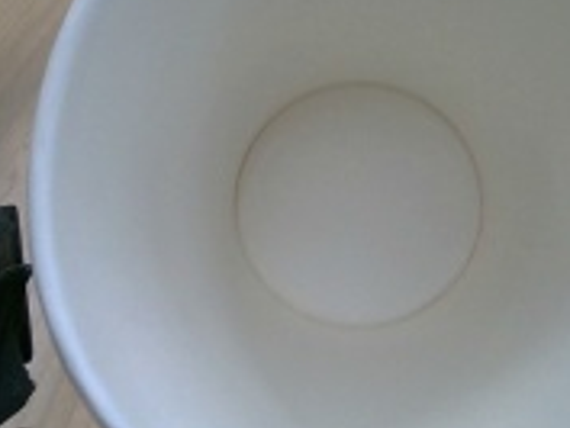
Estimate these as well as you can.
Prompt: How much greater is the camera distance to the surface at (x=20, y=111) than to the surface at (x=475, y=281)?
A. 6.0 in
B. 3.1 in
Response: A

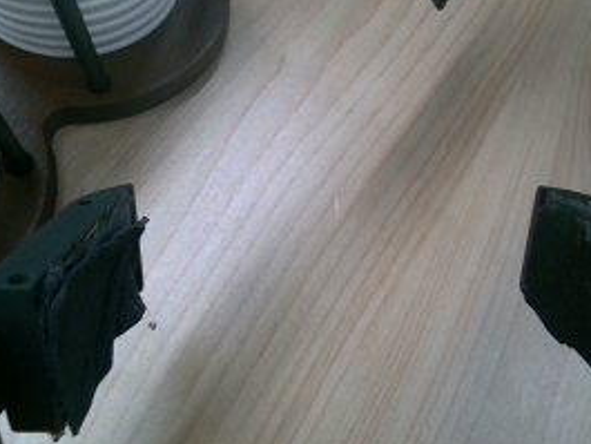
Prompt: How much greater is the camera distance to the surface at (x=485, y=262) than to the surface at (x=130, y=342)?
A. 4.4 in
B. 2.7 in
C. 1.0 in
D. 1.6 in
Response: C

